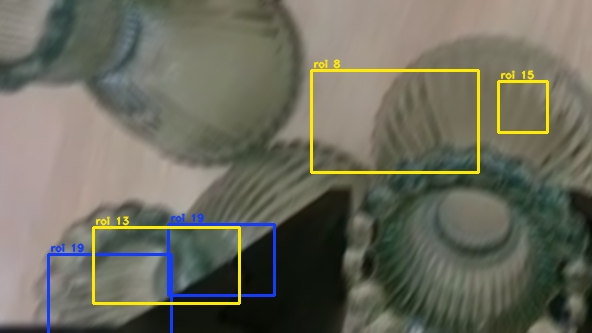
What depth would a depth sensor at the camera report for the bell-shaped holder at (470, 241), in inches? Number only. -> 3.7
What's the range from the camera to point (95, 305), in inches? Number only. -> 5.2
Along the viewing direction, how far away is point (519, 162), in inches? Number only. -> 3.4
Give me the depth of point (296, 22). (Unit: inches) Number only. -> 8.2
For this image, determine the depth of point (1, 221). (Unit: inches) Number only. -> 17.4
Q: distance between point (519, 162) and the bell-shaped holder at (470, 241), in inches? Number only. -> 0.6
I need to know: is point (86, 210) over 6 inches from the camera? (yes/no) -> yes
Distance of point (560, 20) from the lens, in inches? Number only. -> 7.0
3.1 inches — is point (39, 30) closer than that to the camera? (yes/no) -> no
